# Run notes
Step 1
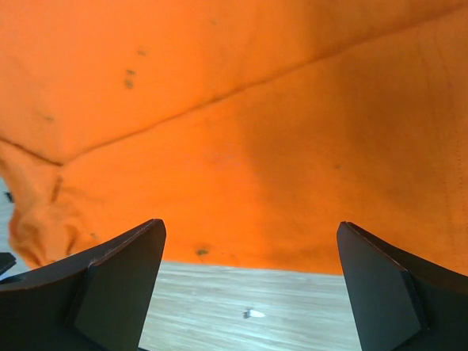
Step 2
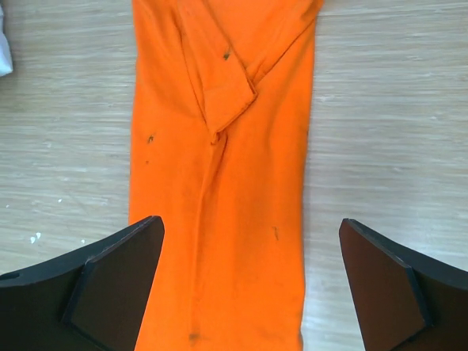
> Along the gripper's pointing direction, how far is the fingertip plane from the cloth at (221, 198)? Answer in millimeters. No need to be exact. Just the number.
114
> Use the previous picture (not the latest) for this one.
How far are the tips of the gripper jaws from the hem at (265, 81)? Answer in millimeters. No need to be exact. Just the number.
89
